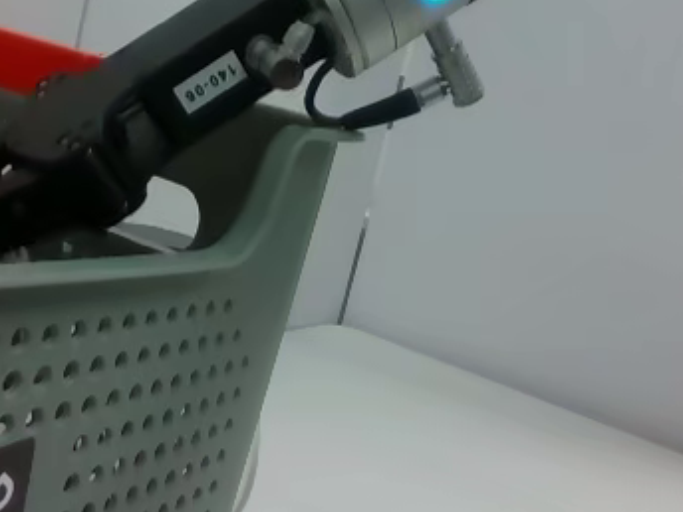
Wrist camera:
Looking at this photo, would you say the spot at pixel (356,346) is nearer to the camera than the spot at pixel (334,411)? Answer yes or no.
no
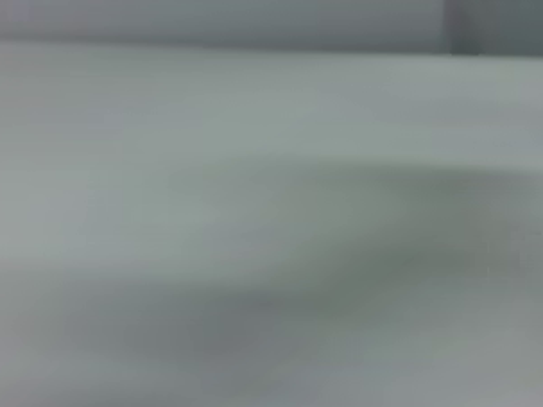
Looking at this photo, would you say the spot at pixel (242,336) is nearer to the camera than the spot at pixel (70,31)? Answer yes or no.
yes
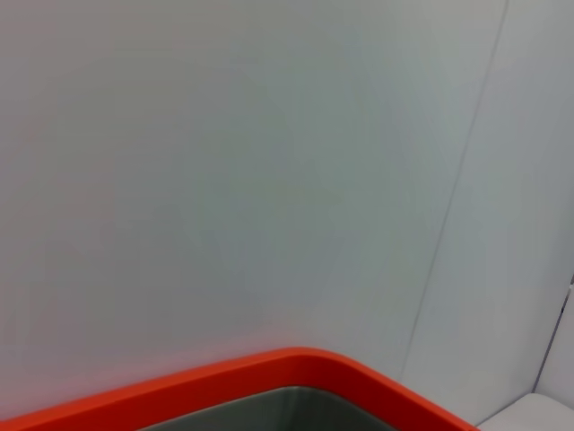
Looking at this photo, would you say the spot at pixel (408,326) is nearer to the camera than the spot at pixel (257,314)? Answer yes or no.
no
